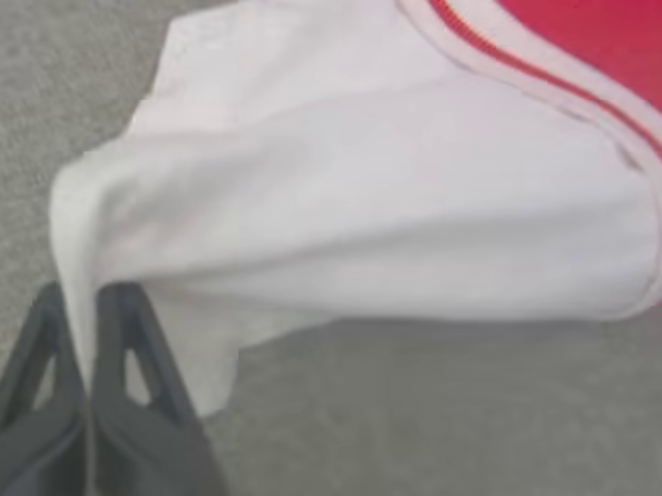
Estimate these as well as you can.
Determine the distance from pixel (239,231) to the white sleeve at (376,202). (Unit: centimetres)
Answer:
2.4
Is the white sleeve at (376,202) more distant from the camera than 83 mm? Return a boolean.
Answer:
True
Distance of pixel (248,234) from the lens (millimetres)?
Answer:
129
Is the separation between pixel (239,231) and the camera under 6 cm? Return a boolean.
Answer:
False
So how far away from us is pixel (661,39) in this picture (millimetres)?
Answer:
183
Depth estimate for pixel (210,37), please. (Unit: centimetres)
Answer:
15.9
